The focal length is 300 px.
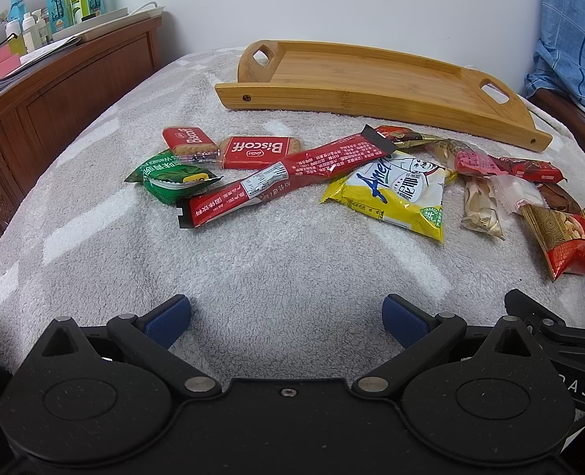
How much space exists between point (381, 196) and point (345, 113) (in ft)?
0.423

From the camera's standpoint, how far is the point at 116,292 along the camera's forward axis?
0.152 metres

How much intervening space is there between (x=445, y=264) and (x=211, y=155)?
0.176m

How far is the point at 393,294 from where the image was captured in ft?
0.449

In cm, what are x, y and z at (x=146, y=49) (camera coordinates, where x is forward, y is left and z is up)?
(47.4, 30.8, 39.4)

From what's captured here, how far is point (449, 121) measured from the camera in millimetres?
249

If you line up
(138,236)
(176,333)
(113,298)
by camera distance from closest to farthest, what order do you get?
(176,333)
(113,298)
(138,236)

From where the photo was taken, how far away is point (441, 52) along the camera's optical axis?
1.806 feet

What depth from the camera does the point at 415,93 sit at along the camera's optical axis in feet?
0.995

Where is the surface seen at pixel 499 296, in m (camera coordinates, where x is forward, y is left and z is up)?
(0.148, -0.128, -0.038)

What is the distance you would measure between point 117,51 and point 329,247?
52.7cm

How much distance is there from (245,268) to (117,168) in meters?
0.166

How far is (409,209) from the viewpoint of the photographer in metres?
0.165

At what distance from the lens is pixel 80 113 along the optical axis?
34.3cm

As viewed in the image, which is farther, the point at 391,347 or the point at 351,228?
the point at 351,228

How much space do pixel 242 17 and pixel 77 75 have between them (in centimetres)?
41.2

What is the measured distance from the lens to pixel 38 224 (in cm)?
19.3

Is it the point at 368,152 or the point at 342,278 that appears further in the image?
the point at 368,152

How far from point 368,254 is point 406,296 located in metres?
0.033

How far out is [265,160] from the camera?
206 mm

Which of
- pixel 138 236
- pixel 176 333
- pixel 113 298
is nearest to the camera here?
pixel 176 333

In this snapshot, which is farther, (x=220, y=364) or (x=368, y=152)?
(x=368, y=152)

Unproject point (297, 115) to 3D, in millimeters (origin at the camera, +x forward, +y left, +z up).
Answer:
(260, -5, 113)
